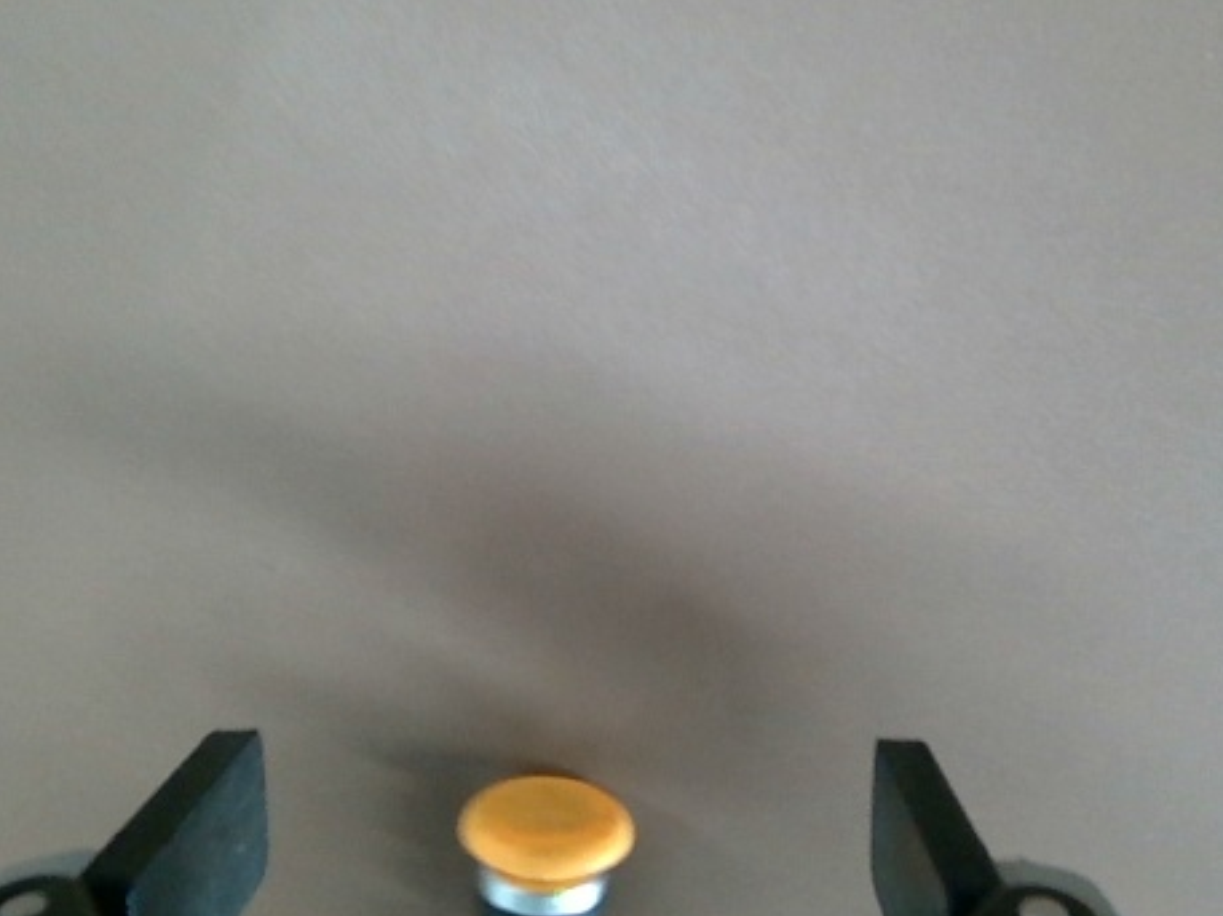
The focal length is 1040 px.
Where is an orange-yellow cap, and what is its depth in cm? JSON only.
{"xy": [547, 831], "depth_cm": 23.6}
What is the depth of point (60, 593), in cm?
25.4
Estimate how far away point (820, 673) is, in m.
0.256
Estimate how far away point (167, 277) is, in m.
0.249
